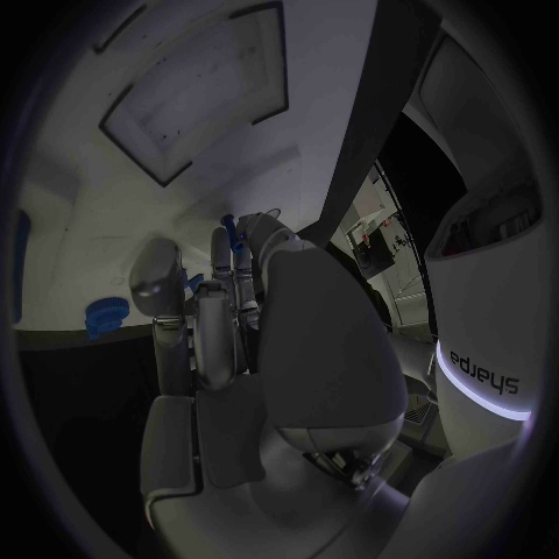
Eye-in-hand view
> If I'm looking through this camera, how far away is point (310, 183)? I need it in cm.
15.1
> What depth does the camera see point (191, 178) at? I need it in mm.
82
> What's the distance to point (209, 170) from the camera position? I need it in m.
0.084
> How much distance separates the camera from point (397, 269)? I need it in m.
2.644
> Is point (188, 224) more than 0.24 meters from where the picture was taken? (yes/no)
No
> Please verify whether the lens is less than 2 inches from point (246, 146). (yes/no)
No
